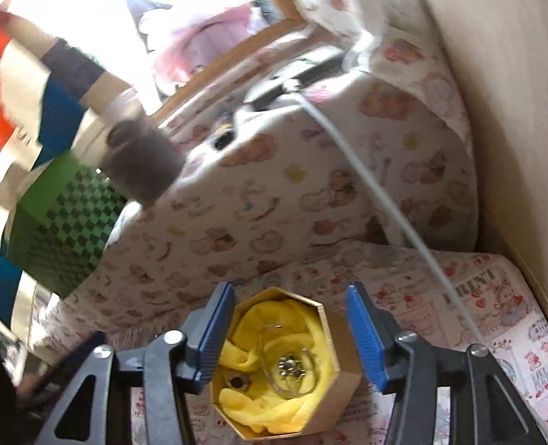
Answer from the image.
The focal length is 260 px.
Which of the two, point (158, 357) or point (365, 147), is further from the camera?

Point (365, 147).

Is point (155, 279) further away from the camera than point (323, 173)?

Yes.

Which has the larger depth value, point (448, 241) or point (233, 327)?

Point (448, 241).

